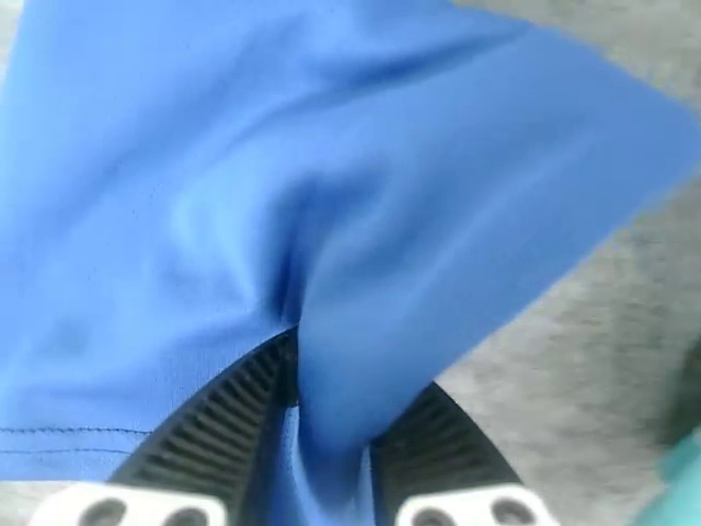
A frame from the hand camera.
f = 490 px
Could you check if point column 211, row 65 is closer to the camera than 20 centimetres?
Yes
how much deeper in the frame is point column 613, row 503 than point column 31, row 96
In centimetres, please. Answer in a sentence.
I'd say 6.7 centimetres.
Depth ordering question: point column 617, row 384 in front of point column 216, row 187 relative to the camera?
No
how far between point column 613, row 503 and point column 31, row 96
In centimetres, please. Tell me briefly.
Around 24.6 centimetres.
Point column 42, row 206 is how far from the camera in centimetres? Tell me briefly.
Roughly 14.5 centimetres from the viewpoint.
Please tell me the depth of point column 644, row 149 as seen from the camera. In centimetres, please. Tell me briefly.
13.6 centimetres, roughly.
